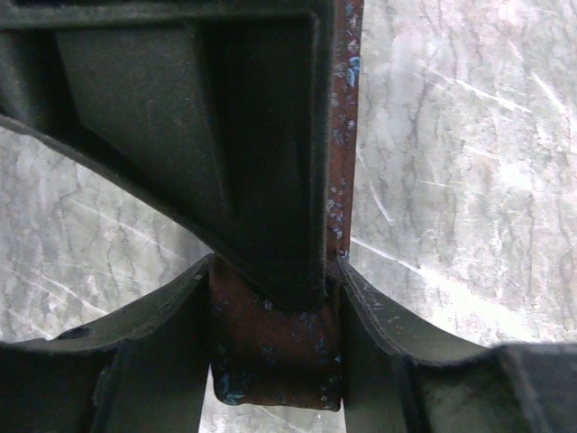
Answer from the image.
Q: Please determine whether the spot at (404, 90) is closer to the camera than the spot at (353, 364). Answer yes or no.
A: No.
Q: Please determine whether the spot at (183, 298) is closer to the camera than the spot at (146, 365). Answer yes or no.
A: No.
Q: If I'm looking through this camera, how far away is the spot at (391, 76)? Measure in cm. Round it. Digits only.
A: 16
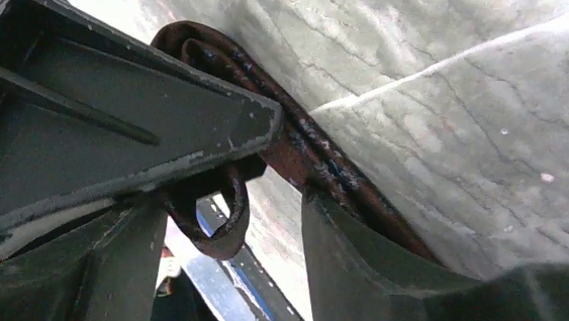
Q: Please determine whether the spot at (85, 79) is closer to the camera than the spot at (387, 249). Answer yes or no.
A: No.
Q: If I'm looking through this camera, how far away is the spot at (188, 93)? Measure in cm. Round it. Digits only.
A: 12
